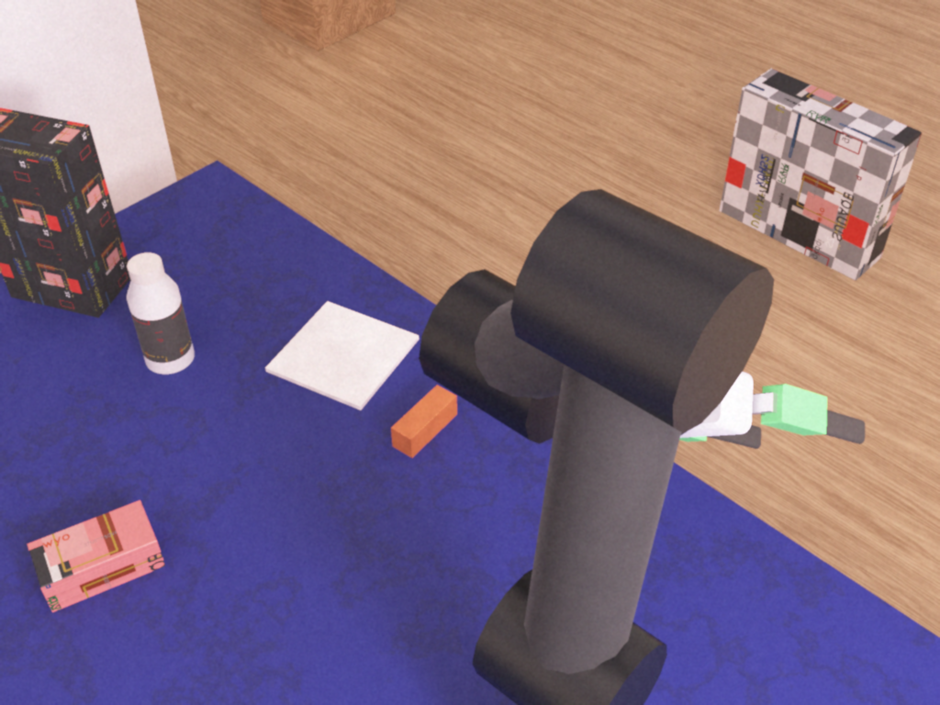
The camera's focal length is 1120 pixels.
Checking: how far is the box @ (x=95, y=555) from my camera right now? Use a full sentence.
The range from the camera to the box @ (x=95, y=555) is 0.876 metres.
What's the as-the-crow-flies distance from the box @ (x=95, y=555) to the tile @ (x=342, y=354)? Use a full sentence.
As the crow flies, the box @ (x=95, y=555) to the tile @ (x=342, y=354) is 0.305 metres.
Please tell me the depth of the tile @ (x=342, y=354) as seen from the camera. Use a full sentence.
The tile @ (x=342, y=354) has a depth from the camera of 1.075 metres.
how about the block @ (x=424, y=420), is it farther than 2 metres from the camera
True or false?
False
Need depth of the spot at pixel (x=533, y=300) from the camera. Use a full sentence.
The camera sees the spot at pixel (x=533, y=300) at a depth of 0.462 metres.
What's the distance from my viewpoint to the spot at pixel (x=65, y=290)? Use a full sentence.
Looking through the camera, the spot at pixel (x=65, y=290) is about 1.106 metres away.
Work out how far the spot at pixel (x=849, y=497) is from the camera's viewpoint. Use a full sentence.
Looking through the camera, the spot at pixel (x=849, y=497) is about 1.862 metres away.
